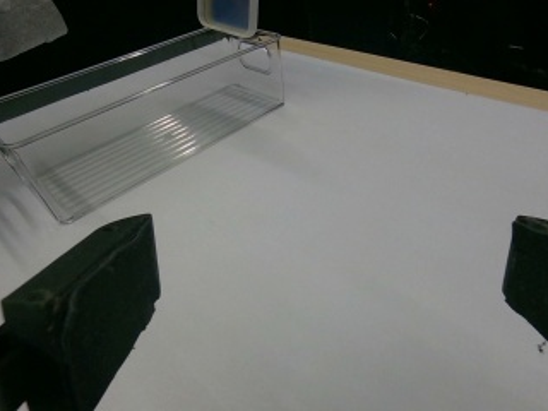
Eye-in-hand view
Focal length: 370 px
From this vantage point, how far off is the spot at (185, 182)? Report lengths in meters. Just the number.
0.323
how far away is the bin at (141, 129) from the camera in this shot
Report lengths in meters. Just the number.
0.401
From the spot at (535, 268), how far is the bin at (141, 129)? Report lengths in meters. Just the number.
0.391
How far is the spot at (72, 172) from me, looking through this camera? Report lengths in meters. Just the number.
0.352
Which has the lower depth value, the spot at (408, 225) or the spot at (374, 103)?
spot at (408, 225)
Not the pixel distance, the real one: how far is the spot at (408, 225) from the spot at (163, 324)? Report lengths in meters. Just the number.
0.169
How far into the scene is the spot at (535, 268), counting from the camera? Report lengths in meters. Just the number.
0.076
